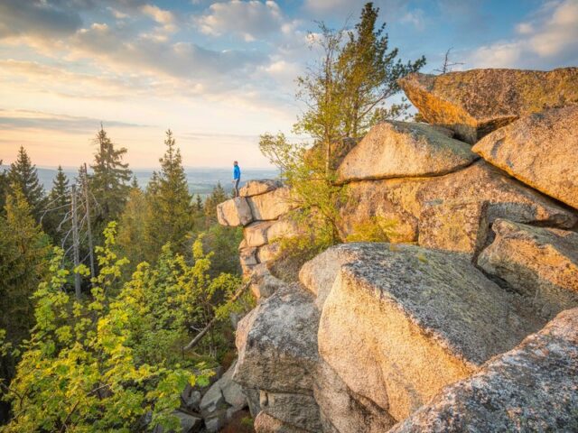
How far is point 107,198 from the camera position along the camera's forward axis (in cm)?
4103

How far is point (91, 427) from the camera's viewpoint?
6762mm

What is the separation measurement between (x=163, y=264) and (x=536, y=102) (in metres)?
18.7

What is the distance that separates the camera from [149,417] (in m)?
12.3

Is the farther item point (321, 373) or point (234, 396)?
point (234, 396)

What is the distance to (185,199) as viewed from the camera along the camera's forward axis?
1257 inches

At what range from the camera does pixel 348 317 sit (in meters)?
5.52

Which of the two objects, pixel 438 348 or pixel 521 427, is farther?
pixel 438 348

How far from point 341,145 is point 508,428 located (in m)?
14.4

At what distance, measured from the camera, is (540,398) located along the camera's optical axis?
2.49m

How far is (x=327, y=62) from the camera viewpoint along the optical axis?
15.0m

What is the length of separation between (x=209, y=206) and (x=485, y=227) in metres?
59.7

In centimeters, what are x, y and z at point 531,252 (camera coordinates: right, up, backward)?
(524, -77, -640)

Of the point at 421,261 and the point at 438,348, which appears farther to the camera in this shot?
the point at 421,261

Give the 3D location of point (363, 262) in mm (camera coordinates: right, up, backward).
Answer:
(1437, -880, -5715)

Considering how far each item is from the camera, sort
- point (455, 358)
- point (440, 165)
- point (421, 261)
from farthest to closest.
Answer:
1. point (440, 165)
2. point (421, 261)
3. point (455, 358)

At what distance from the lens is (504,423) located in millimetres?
2283

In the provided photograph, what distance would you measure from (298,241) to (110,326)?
8633mm

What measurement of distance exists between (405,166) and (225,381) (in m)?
13.2

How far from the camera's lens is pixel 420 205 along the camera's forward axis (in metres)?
11.6

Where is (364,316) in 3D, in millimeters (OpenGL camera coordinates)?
(1323, -1751, -5199)

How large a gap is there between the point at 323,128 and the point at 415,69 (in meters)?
10.1

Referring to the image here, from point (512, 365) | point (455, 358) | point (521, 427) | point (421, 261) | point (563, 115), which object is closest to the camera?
point (521, 427)
